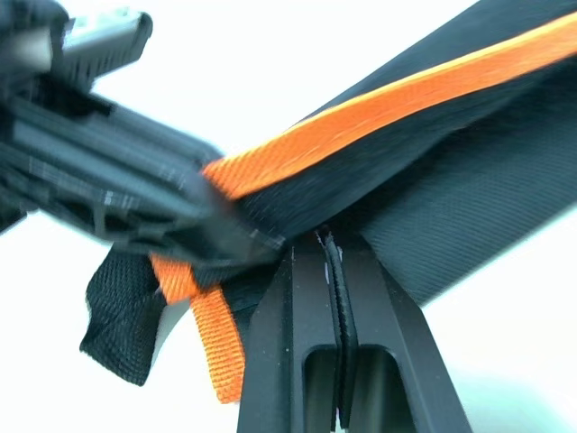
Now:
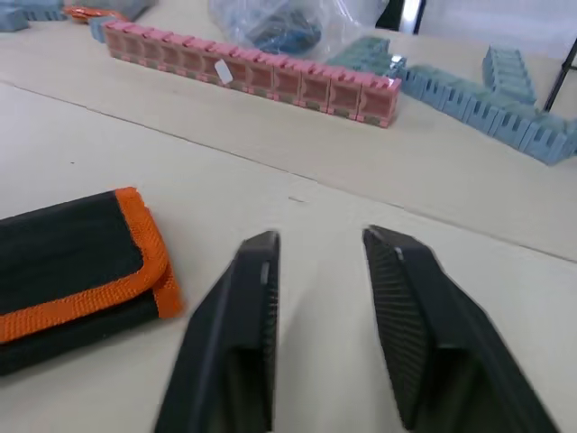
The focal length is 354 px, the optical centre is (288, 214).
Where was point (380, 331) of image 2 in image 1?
on the gripper
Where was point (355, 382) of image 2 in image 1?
out of view
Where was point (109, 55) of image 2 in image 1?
out of view
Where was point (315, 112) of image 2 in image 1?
out of view
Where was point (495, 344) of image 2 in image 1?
on the gripper
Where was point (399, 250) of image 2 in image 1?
on the gripper
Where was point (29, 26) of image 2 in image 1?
out of view
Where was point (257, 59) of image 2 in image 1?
out of view
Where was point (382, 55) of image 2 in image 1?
out of view
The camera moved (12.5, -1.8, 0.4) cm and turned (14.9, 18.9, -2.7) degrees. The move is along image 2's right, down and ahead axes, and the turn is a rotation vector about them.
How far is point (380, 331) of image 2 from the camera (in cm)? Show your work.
Same point in image 1: it moves with the camera, so can't triangulate
Estimated depth ~ 9.1 cm
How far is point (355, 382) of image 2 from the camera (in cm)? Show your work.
Same point in image 1: out of view, so can't triangulate
Estimated depth ~ 10.5 cm
